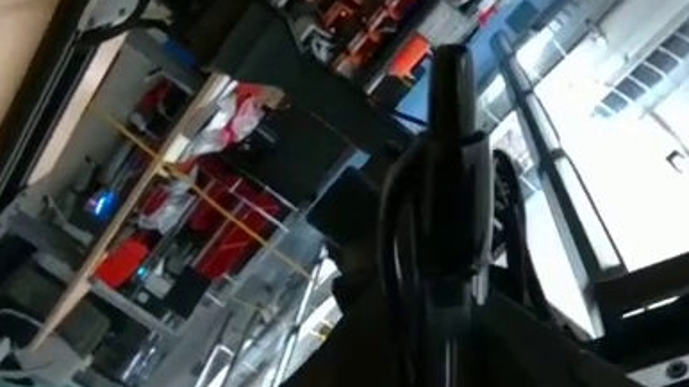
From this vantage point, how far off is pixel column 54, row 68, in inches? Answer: 20.2 inches or so.
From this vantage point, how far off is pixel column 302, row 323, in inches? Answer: 221.6 inches or so.
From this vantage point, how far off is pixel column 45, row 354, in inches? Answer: 119.7 inches or so.
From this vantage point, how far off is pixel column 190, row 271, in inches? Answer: 195.4 inches or so.
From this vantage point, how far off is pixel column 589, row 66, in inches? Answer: 166.3 inches or so.
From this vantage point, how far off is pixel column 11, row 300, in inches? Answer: 117.4 inches or so.
